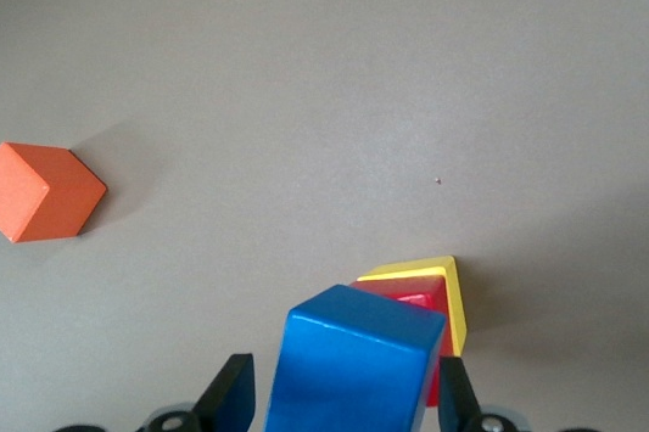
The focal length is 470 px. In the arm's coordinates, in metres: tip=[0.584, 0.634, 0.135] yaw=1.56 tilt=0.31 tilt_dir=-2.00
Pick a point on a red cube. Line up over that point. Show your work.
Red cube: at (410, 299)
Where the gripper would land: (349, 380)
Gap right in the picture ≈ 0.014 m
Gap up in the picture ≈ 0.022 m
Picture right, in the arm's axes = (cos(yaw), sin(yaw)) = (cos(1.56), sin(1.56)) = (0.011, 1.000)
Picture up, in the arm's axes = (-sin(yaw), cos(yaw)) = (-1.000, 0.011)
Move = gap right × picture right + gap up × picture up = 0.014 × (0.011, 1.000) + 0.022 × (-1.000, 0.011) = (-0.022, 0.014) m
New position = tip + move = (0.584, 0.634) + (-0.022, 0.014) = (0.562, 0.648) m
Distance to move = √((-0.022)² + 0.014²) = 0.026 m
Lined up already (within 0.02 m)? 0.026 ≥ 0.02, so no
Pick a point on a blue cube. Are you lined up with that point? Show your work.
Blue cube: at (353, 399)
Where the gripper would land: (349, 380)
Gap right in the picture ≈ 0.006 m
Gap up in the picture ≈ -0.001 m
Picture right, in the arm's axes = (cos(yaw), sin(yaw)) = (cos(1.56), sin(1.56)) = (0.011, 1.000)
Picture up, in the arm's axes = (-sin(yaw), cos(yaw)) = (-1.000, 0.011)
Move = gap right × picture right + gap up × picture up = 0.006 × (0.011, 1.000) + (-0.001) × (-1.000, 0.011) = (0.001, 0.006) m
New position = tip + move = (0.584, 0.634) + (0.001, 0.006) = (0.585, 0.640) m
Distance to move = √(0.001² + 0.006²) = 0.006 m
Lined up (within 0.02 m)? 0.006 < 0.02, so yes
